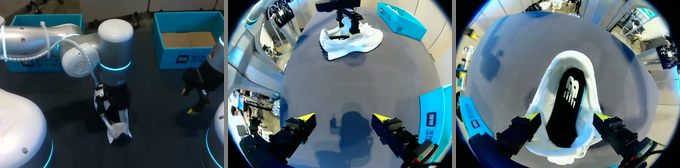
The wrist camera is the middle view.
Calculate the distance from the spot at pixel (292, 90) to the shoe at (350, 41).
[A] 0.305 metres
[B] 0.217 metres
A
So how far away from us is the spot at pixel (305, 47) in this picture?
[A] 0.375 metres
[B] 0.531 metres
A
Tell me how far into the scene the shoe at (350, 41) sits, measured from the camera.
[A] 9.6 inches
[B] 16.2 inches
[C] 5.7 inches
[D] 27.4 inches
A
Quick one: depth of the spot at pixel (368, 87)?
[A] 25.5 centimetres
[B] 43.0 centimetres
A
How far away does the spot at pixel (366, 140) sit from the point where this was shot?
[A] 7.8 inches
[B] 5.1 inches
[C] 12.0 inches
A
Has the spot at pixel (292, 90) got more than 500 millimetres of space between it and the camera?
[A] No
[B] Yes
A
